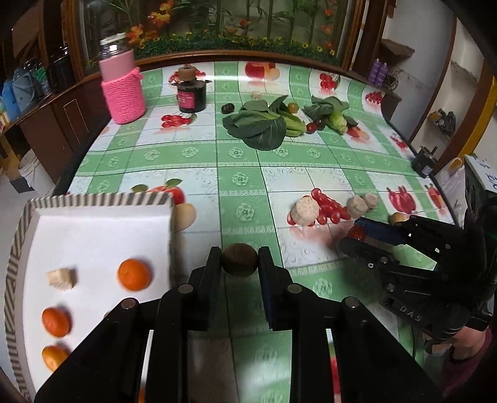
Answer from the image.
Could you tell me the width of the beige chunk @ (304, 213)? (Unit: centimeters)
2.8cm.
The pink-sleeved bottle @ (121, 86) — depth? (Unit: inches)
9.6in.
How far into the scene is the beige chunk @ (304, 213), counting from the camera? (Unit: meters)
0.197m.
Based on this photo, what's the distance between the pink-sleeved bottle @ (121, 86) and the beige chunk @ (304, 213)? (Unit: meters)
0.357m.
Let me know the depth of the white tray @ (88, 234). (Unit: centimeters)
16.8cm.
